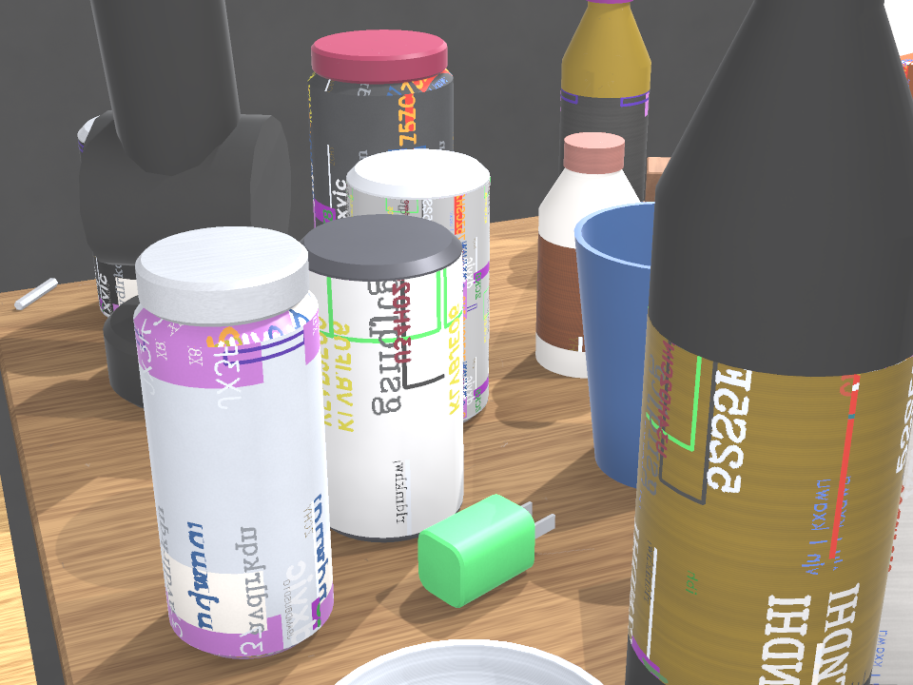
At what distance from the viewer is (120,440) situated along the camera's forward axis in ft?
2.003

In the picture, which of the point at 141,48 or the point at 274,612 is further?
the point at 141,48

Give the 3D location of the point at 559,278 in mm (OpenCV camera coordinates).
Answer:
(52, -32, 652)

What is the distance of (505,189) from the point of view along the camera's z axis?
1137 millimetres

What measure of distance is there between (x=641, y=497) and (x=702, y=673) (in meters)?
0.054

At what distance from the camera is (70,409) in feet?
2.099

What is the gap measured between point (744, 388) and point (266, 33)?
747 millimetres

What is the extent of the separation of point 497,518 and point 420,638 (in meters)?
0.055

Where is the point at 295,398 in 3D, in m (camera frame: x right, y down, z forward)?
(-0.053, 0.018, 0.426)

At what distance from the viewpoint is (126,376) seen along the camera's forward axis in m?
0.632

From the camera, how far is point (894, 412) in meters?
0.344

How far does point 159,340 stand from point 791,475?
199 millimetres

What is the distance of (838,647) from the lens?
370 mm

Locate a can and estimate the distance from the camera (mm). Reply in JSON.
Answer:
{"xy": [390, 372], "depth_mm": 495}

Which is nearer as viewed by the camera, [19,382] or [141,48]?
[141,48]

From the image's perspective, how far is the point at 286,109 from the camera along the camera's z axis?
103.3 centimetres

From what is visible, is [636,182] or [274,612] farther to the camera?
[636,182]

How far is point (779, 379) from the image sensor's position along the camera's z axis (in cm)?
33.1
